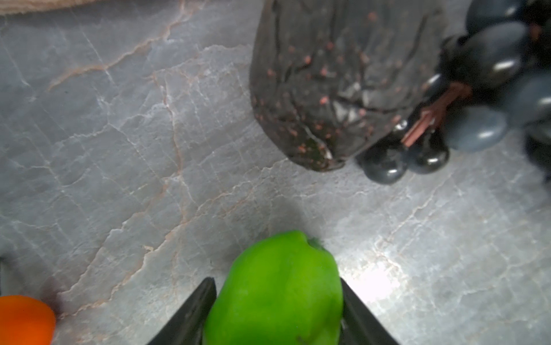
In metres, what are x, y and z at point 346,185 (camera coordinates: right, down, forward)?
(0.038, 0.005, 0.100)

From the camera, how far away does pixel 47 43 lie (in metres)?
0.096

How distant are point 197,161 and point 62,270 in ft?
0.317

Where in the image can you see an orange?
(24, 319)

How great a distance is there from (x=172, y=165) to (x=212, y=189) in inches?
0.95

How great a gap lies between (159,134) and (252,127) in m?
0.048

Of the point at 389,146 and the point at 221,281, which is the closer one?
the point at 389,146

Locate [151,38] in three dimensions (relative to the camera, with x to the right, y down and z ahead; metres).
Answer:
(-0.060, -0.063, 0.095)

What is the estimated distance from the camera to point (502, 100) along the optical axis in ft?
0.218

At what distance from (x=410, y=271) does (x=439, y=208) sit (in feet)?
0.114

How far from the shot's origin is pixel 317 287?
6.7 centimetres

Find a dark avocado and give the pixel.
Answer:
(336, 80)

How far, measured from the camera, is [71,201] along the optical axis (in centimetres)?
10.4

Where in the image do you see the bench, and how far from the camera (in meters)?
(119,149), 0.101 meters

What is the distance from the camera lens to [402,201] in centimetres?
10.0

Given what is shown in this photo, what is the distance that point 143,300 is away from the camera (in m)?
0.108

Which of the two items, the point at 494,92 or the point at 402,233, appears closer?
the point at 494,92

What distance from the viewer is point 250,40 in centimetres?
9.4

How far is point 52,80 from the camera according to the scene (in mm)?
98
